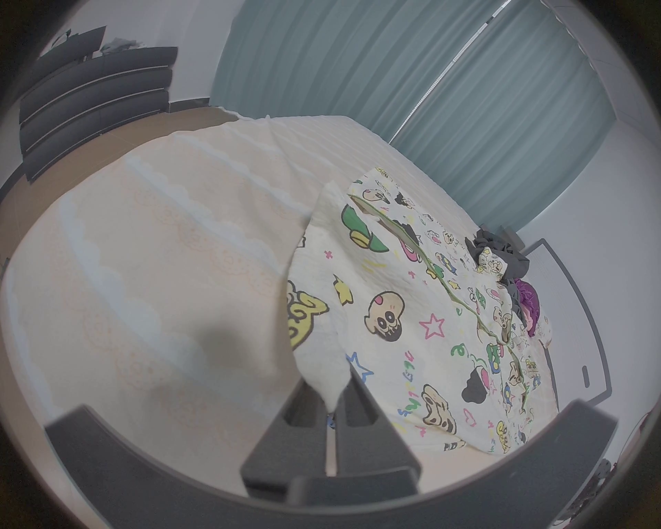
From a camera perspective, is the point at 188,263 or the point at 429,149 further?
the point at 429,149

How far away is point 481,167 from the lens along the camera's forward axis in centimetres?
109.7

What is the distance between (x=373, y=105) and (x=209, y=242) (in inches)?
60.24

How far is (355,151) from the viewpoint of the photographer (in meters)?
0.42

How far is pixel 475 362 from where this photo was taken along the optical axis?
15.8 cm

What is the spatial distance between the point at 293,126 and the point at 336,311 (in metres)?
0.42

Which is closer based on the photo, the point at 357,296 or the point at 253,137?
the point at 357,296

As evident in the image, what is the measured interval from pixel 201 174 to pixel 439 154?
163.6 cm

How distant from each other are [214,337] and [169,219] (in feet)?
0.28

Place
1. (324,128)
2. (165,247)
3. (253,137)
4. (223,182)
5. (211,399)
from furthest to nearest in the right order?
(324,128)
(253,137)
(223,182)
(165,247)
(211,399)

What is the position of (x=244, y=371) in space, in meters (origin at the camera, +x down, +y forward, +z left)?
(0.050, 0.071, 0.040)

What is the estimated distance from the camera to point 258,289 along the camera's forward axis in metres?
0.10

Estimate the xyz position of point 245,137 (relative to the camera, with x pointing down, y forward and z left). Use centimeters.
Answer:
(-18.0, 20.7, 11.9)

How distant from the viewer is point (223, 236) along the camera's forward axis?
0.355 feet

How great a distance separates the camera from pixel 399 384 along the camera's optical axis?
0.10 m

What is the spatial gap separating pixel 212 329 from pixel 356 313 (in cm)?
8.7

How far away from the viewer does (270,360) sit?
80mm

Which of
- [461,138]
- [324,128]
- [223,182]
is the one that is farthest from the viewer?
[461,138]

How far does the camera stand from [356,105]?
41.48 inches

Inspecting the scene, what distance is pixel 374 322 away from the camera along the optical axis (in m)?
0.12

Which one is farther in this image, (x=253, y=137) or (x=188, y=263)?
(x=253, y=137)

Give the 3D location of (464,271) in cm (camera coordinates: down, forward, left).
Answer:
(1.3, 28.9, -25.5)
